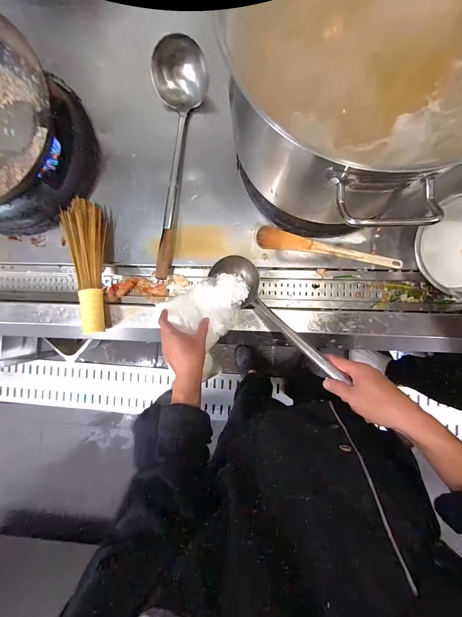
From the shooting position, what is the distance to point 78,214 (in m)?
0.58

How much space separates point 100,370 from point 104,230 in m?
1.00

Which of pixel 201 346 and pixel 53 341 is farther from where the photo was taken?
pixel 53 341

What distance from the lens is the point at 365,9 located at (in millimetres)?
344

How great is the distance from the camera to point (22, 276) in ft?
2.23

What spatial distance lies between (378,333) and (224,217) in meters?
0.44

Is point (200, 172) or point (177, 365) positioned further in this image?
point (200, 172)

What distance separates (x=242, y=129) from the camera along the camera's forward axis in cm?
42.2

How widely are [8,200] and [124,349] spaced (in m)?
1.05

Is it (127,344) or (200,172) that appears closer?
(200,172)

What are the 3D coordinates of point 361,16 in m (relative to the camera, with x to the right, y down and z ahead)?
(0.172, -0.385, 0.346)

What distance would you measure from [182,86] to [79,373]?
1.39m

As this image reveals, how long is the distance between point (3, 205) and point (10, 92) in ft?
0.81

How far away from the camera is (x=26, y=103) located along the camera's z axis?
57.3 cm

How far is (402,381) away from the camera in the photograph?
43.47 inches

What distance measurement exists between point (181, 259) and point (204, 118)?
345mm

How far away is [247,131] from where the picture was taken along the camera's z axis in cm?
42.5

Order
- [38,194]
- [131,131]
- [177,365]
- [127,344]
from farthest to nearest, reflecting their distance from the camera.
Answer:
[127,344] > [131,131] > [38,194] > [177,365]

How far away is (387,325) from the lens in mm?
568

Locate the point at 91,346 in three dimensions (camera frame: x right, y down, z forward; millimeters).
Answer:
(-742, 200, 1388)

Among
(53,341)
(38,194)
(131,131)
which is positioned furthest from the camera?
(53,341)

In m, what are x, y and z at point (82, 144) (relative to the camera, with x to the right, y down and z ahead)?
(-0.347, -0.380, 0.609)

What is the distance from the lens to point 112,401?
4.628ft
